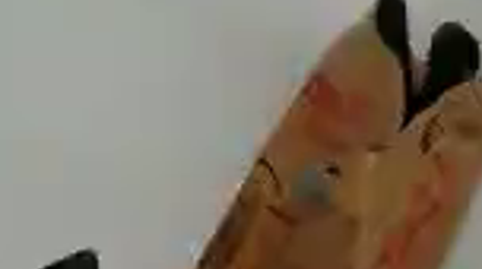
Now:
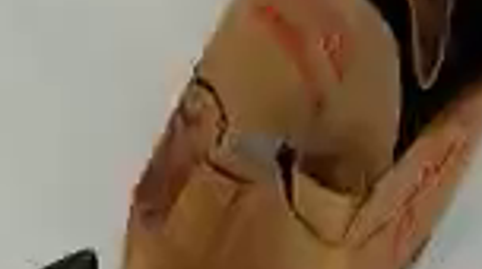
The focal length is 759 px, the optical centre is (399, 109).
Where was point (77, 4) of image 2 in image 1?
[162, 130]
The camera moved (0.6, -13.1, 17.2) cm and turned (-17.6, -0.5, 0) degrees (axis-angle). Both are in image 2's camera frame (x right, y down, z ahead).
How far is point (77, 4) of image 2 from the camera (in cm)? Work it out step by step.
In image 1: (162, 130)
Lens distortion: small
With the camera's turn undone = (162, 130) rotated by (17.6, 0.5, 0) degrees = (160, -109)
Shift in y = -109 - 4 = -113 px
Pixels from centre = -109 - 109 = -218 px
Depth = (focal length · move down - pixels from centre · move ahead) / shift = (759 · (-13.1) - (-218) · 17.2) / (-113) = (-9942.9 - (-3749.6)) / (-113) = -6193.3 / (-113) = 54.8 cm
